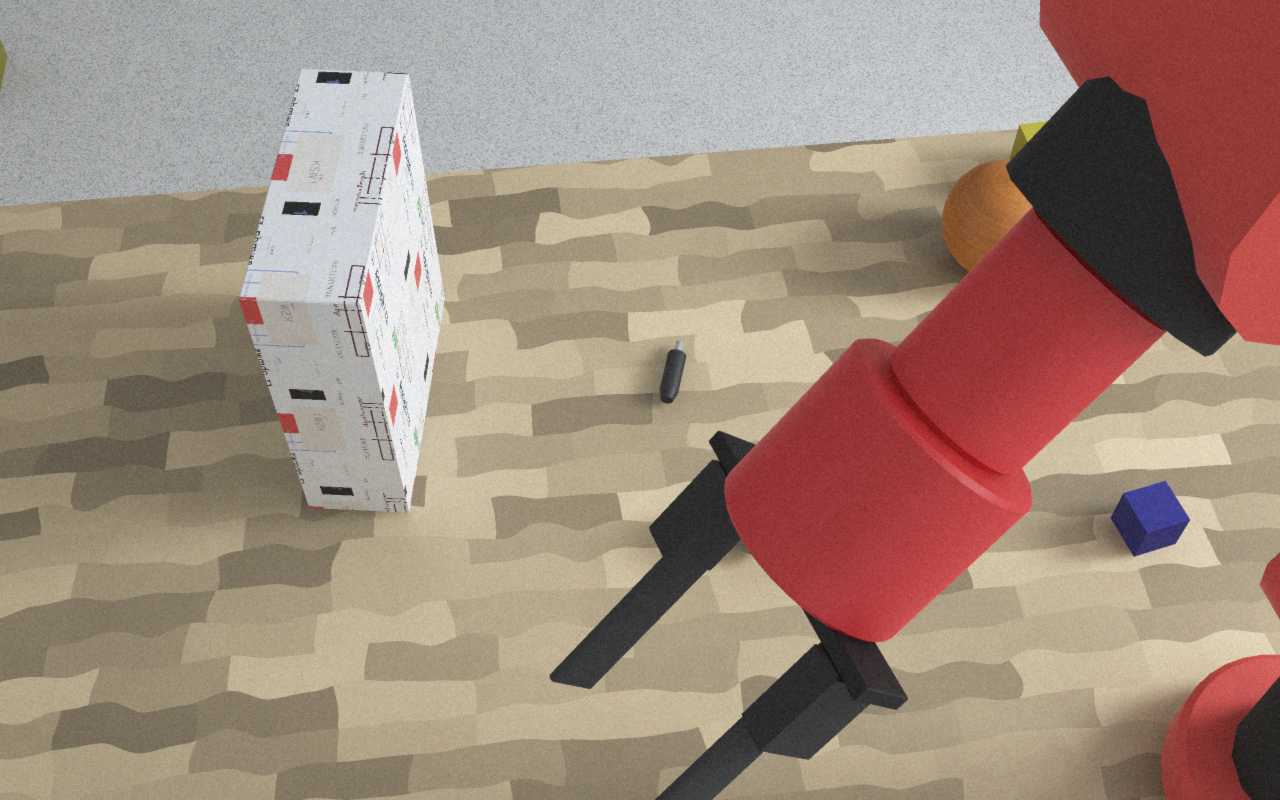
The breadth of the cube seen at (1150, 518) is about 0.038 m.
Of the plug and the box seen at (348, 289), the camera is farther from the plug.
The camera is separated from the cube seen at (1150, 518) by 0.860 m.
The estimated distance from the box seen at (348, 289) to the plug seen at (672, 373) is 0.267 m.
